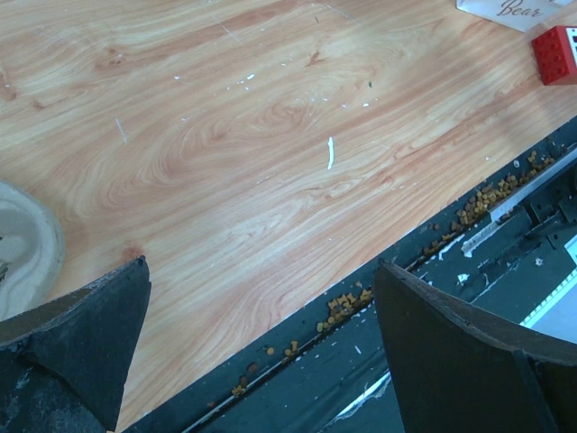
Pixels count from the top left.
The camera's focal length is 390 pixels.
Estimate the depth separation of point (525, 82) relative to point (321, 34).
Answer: 3.9 inches.
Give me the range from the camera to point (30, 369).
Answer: 2.7 inches.
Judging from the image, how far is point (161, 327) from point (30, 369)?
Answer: 9.9 inches.
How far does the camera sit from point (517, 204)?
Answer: 18.7 inches.
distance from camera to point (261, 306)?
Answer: 13.4 inches.
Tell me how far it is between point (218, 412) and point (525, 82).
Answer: 20.7 inches.
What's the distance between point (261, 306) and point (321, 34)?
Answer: 11.2 inches.
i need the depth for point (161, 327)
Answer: 12.1 inches.
